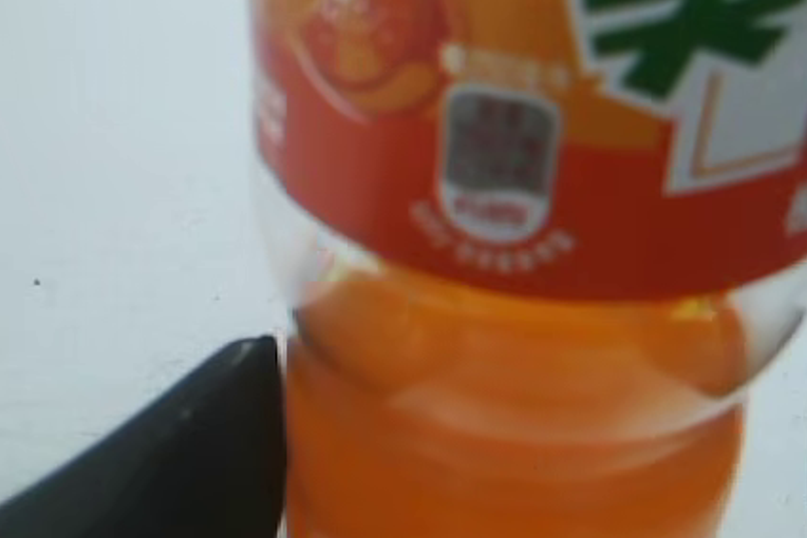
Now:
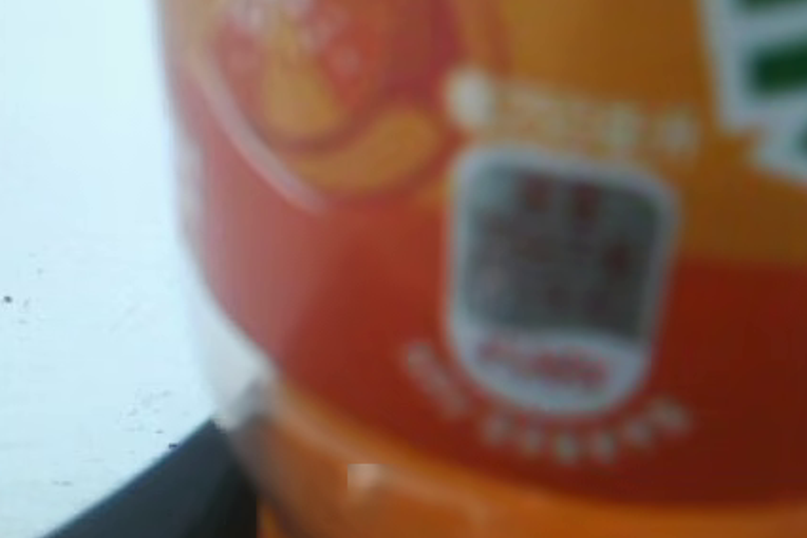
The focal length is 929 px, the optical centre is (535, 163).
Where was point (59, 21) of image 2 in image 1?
[62, 35]
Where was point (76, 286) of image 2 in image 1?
[83, 262]
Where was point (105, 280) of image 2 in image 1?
[107, 258]
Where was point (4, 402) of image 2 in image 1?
[22, 357]
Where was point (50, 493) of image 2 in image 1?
[63, 430]
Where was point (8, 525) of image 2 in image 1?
[28, 455]
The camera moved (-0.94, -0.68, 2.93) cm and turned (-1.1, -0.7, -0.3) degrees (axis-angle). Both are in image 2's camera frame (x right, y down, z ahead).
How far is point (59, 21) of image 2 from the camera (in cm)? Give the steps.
In image 1: (62, 35)
Lens distortion: small
With the camera's turn undone = (62, 35) rotated by (1.1, 0.7, 0.3) degrees = (76, 15)
Parallax in x = 76 - 59 = 17 px
Pixels from centre = 76 - 535 = -459 px
Depth = (focal length · move right - pixels from centre · move ahead) / parallax = (929 · (-0.94) - (-459) · 2.93) / 17 = (-873.26 - (-1344.87)) / 17 = 471.61 / 17 = 27.7 cm
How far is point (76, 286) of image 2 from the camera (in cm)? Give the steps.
In image 1: (83, 262)
Lens distortion: small
With the camera's turn undone = (83, 262) rotated by (1.1, 0.7, 0.3) degrees = (97, 241)
Parallax in y = 241 - 286 = -45 px
Pixels from centre = 241 - 163 = 78 px
Depth = (focal length · move down - pixels from centre · move ahead) / parallax = (929 · (-0.68) - 78 · 2.93) / (-45) = (-631.72 - 228.54) / (-45) = -860.26 / (-45) = 19.1 cm
